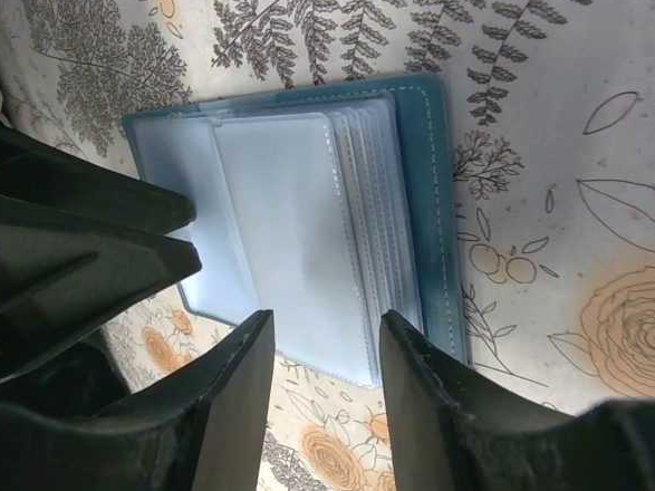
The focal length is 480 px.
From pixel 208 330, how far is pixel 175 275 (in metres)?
0.095

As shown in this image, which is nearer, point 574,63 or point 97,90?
point 574,63

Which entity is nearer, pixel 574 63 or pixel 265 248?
pixel 574 63

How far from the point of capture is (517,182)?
0.124 metres

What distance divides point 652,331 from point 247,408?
9.9 centimetres

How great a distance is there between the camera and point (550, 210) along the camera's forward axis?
12.1 cm

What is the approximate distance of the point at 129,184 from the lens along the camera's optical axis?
7.95 inches

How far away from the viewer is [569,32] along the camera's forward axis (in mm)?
103

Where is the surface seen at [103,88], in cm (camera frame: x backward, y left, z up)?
(-23.0, 10.7, 7.4)

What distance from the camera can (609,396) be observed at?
131mm

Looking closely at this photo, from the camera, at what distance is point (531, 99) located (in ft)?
0.372

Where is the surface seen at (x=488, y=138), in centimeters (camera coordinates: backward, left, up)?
(-12.4, -4.1, 2.7)

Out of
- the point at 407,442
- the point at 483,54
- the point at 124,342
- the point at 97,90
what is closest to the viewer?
the point at 407,442

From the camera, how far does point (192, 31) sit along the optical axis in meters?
0.176

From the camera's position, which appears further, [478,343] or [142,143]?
[142,143]

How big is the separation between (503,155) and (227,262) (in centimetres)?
12.9

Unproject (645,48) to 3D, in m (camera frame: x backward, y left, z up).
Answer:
(-0.096, -0.063, 0.039)

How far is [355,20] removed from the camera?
0.439ft

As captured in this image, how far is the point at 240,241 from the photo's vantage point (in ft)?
0.638

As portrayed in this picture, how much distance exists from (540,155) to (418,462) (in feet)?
0.256

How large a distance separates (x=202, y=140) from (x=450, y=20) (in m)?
0.111

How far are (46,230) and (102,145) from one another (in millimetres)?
115

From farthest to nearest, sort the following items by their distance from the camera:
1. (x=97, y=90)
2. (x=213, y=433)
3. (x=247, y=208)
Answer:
1. (x=97, y=90)
2. (x=247, y=208)
3. (x=213, y=433)
